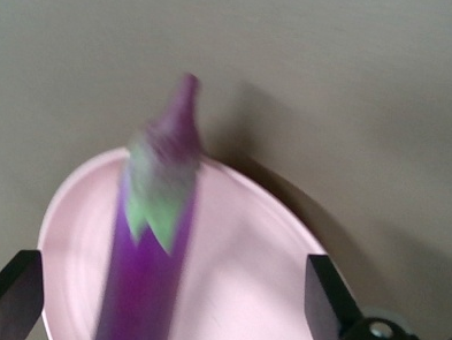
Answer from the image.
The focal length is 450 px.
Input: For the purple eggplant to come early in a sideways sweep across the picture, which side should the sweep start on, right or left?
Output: left
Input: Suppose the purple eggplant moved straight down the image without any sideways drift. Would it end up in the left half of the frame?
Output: yes
